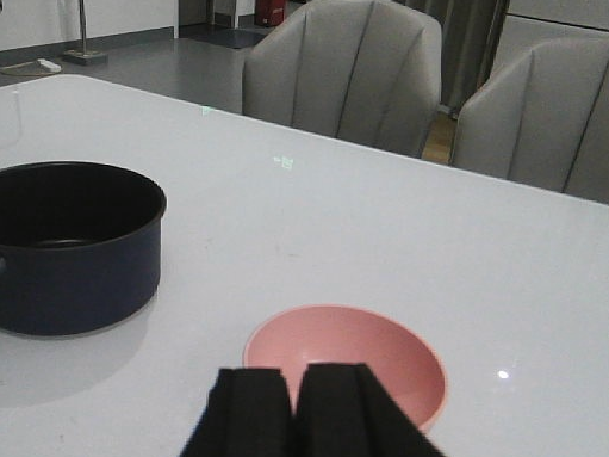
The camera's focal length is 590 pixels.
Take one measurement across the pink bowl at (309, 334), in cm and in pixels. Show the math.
Physical span ≈ 13.5 cm
Opposite edges: (248, 340), (445, 381)
Span in the image = √((445 - 248)² + (381 - 340)²) = 201 px
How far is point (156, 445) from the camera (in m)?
0.388
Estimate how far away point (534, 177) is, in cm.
126.4
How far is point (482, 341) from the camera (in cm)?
52.3
